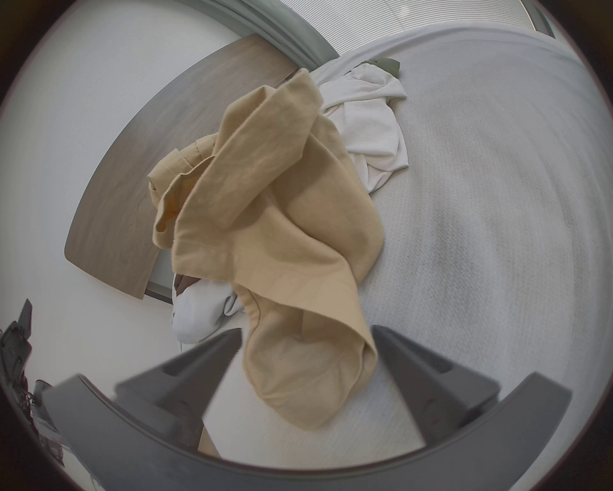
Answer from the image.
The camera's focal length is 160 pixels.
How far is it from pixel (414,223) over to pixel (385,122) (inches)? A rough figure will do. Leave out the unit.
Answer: 4
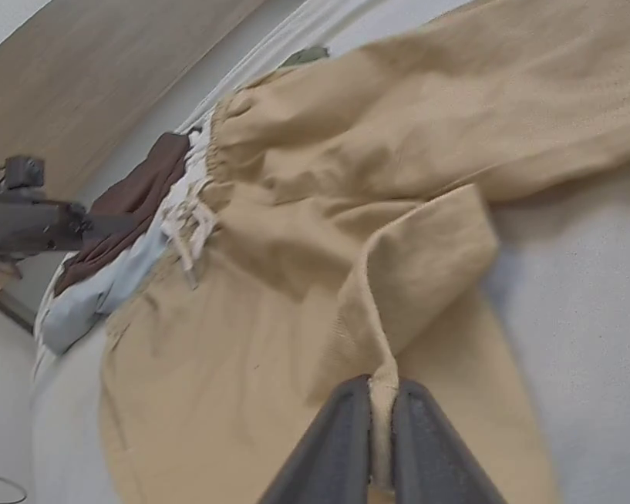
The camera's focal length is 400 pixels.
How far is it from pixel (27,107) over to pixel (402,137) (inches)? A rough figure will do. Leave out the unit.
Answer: 40
